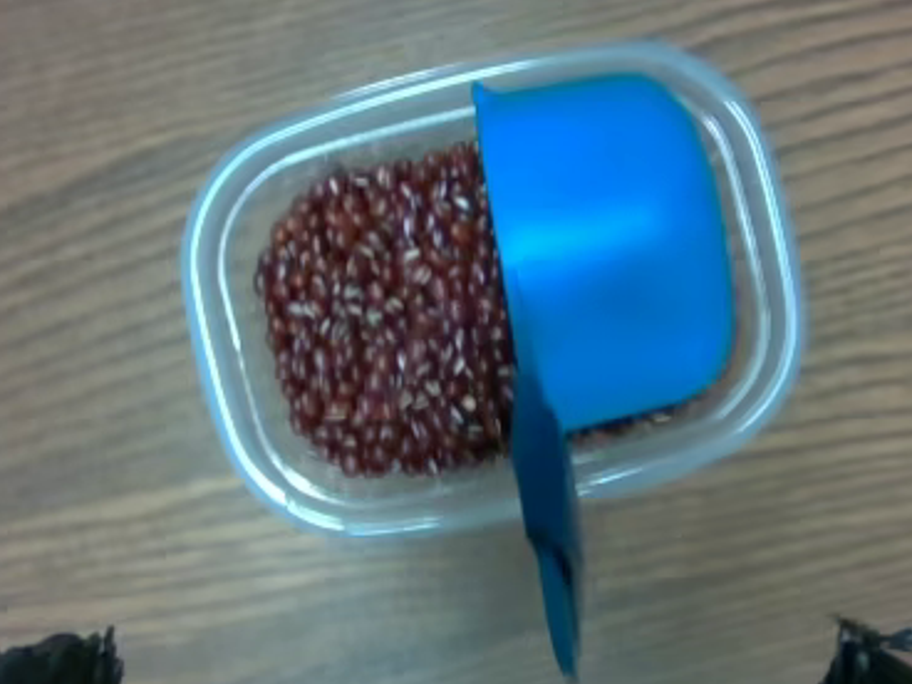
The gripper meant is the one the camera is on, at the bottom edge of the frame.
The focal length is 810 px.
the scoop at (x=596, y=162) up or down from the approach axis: Up.
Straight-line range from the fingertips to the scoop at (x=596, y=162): 11.4 centimeters.
